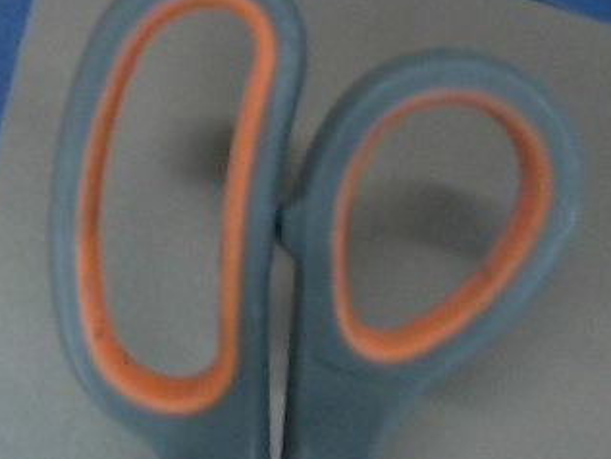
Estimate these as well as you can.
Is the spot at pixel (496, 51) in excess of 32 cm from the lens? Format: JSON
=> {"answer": false}
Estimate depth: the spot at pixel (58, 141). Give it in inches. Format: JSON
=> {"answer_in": 6.6}
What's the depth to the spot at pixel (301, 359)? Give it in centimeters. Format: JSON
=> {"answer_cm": 14.7}
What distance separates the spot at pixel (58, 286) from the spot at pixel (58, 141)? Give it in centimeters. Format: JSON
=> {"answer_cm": 2.8}
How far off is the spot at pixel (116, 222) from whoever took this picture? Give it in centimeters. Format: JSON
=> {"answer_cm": 17.3}
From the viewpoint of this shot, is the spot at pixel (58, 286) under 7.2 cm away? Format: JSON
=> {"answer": false}
